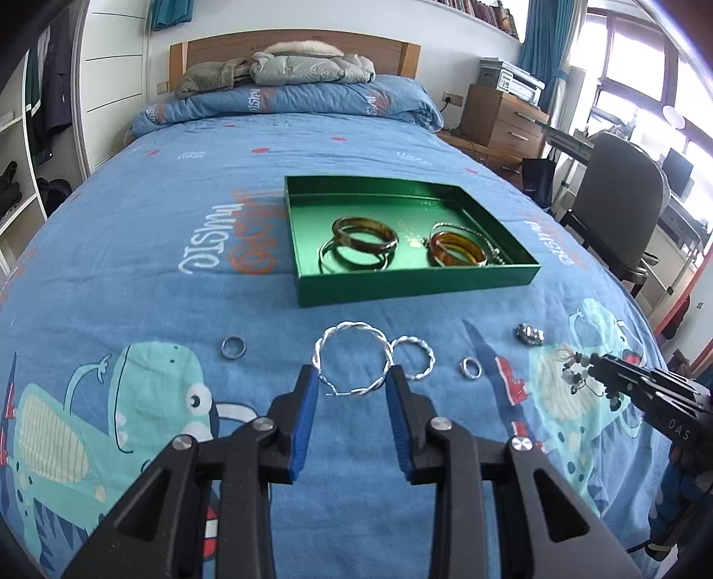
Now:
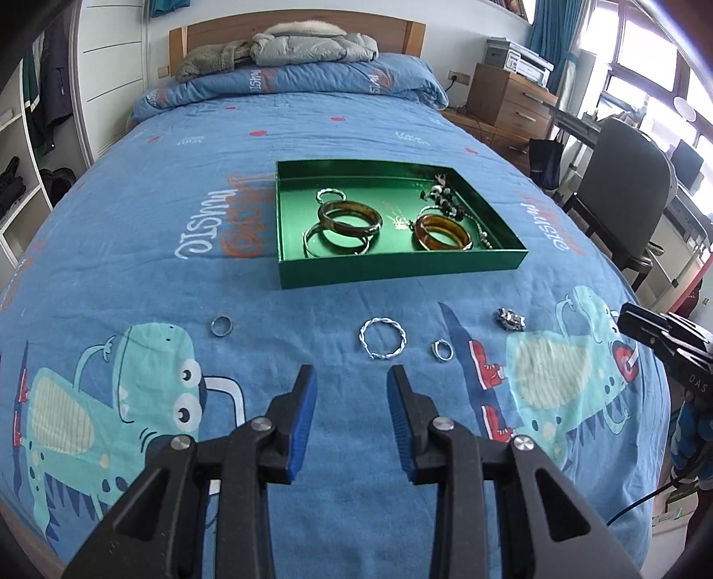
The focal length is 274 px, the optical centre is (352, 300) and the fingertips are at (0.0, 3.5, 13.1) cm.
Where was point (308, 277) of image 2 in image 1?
[326, 294]
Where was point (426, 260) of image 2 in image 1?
[445, 276]
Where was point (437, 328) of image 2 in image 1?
[463, 345]
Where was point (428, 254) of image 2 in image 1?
[446, 270]
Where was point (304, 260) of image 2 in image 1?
[323, 276]
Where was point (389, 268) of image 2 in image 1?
[409, 285]
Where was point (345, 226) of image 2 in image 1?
[361, 242]
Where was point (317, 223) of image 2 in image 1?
[331, 240]
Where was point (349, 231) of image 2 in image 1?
[366, 248]
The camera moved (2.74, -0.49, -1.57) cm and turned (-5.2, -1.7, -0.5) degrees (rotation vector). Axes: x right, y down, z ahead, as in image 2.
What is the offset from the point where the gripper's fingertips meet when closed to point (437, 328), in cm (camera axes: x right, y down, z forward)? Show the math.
Same point in image 1: (463, 345)
Lens distortion: too large to triangulate
Depth ≈ 24.5 cm
Right of the camera ≈ 7.8 cm
Down from the camera ≈ 2.6 cm
From the fingertips = (right, down, depth) - fingertips = (7.8, 2.6, 24.5) - (0.0, 3.5, 13.1) = (7.8, -0.9, 11.4) cm
Is that point where the fingertips would close? no
